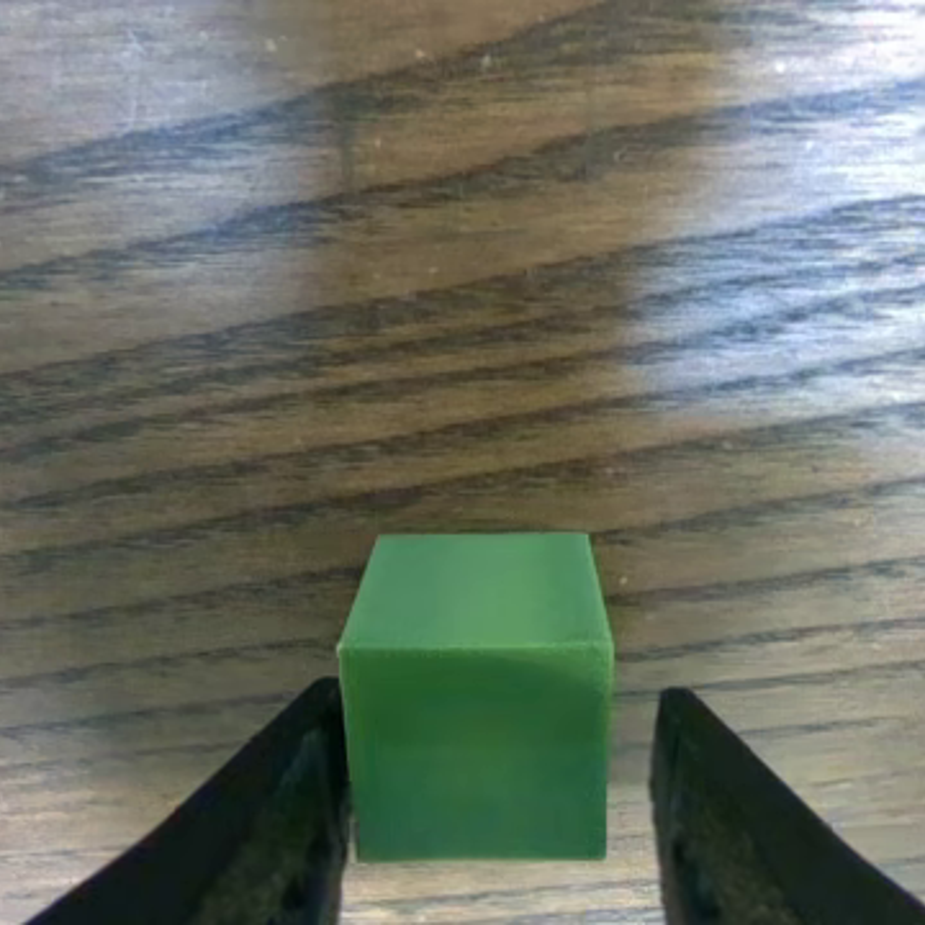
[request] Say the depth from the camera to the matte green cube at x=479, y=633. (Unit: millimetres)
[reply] 81 millimetres
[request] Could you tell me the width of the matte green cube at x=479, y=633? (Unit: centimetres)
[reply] 2.5 centimetres
